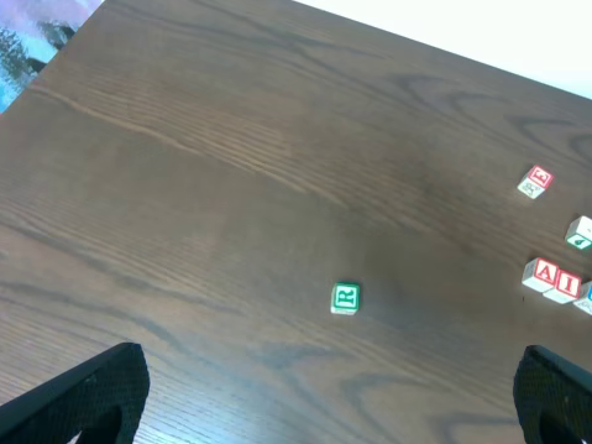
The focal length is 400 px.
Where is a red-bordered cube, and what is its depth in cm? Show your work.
Position in the image: (565, 292)
Edge pixels: (558, 302), (569, 273)
Span in the image = √((569 − 558)² + (302 − 273)²) = 31 px
Real span ≈ 4.0 cm
Depth = focal length × real span / span in the image = 400 × 4.0 / 31 = 51.6 cm
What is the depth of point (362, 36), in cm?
68.4
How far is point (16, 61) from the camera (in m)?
0.827
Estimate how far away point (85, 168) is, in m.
0.547
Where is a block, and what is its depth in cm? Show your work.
Position in the image: (540, 272)
Edge pixels: (534, 289), (546, 261)
Span in the image = √((546 − 534)² + (289 − 261)²) = 30 px
Real span ≈ 4.0 cm
Depth = focal length × real span / span in the image = 400 × 4.0 / 30 = 53.3 cm
